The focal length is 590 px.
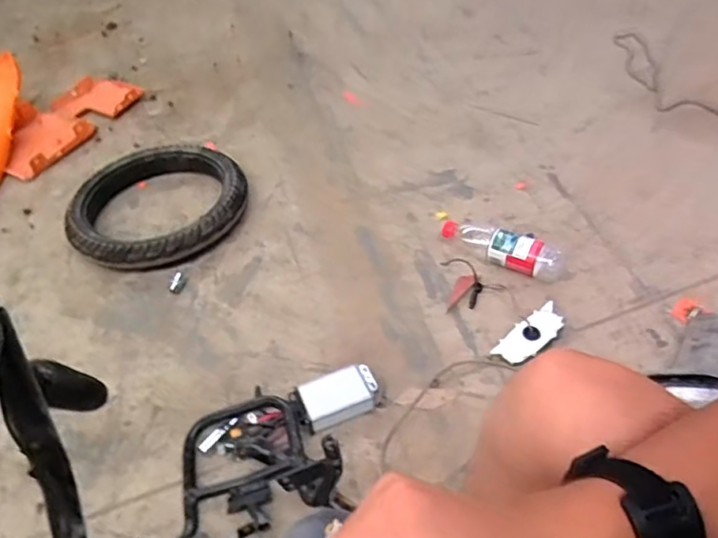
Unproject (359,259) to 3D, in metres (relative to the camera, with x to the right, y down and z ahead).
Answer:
(0.001, -0.019, 1.128)

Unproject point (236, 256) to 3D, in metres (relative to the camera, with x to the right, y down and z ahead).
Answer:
(-0.238, -0.024, 1.156)

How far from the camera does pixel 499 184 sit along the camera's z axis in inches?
49.71

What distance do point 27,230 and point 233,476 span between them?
77.9 centimetres

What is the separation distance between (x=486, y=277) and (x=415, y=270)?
131mm

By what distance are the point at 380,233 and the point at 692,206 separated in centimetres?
61.7

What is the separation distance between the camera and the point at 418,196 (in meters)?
1.250

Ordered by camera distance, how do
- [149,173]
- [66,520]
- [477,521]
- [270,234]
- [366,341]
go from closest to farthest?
[477,521] < [66,520] < [366,341] < [270,234] < [149,173]

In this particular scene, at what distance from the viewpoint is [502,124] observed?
1.419m

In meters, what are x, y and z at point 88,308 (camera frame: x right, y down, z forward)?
(-0.498, 0.073, 1.096)

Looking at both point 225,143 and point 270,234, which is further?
point 225,143

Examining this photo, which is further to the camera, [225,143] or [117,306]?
[225,143]

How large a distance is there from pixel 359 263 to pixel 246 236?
0.246 metres

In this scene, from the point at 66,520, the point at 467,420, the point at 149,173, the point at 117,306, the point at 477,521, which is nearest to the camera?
the point at 477,521

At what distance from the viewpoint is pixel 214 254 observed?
1.163m

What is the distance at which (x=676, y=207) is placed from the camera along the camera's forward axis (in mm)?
1173

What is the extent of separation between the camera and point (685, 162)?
1.273 m

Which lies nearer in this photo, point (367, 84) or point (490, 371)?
point (490, 371)

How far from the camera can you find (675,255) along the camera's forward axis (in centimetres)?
107.0

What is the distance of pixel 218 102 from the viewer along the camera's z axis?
1585mm

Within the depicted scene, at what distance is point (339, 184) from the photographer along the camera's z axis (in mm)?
1292

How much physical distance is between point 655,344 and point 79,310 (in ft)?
3.267

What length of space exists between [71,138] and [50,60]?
55.1 centimetres
